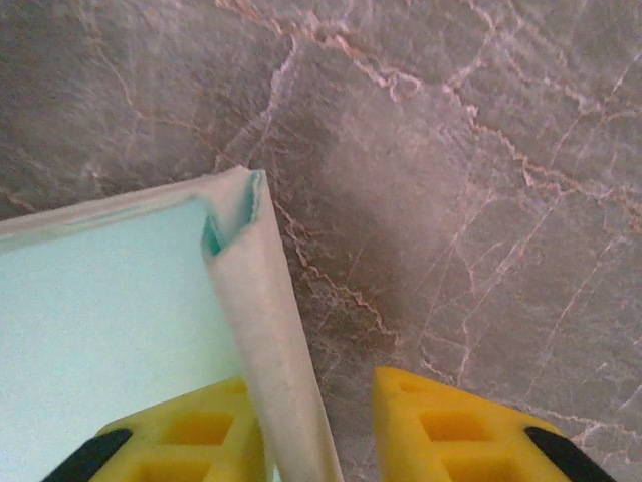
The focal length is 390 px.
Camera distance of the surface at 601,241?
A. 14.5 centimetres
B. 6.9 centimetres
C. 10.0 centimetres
C. 10.0 centimetres
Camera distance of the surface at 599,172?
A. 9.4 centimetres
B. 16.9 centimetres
A. 9.4 centimetres
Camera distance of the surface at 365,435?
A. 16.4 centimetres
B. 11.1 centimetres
B. 11.1 centimetres
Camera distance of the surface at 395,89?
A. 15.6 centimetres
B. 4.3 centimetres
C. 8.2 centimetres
C. 8.2 centimetres
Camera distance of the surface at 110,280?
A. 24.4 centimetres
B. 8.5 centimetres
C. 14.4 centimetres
B. 8.5 centimetres
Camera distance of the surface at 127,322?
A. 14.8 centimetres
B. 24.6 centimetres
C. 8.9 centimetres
C. 8.9 centimetres
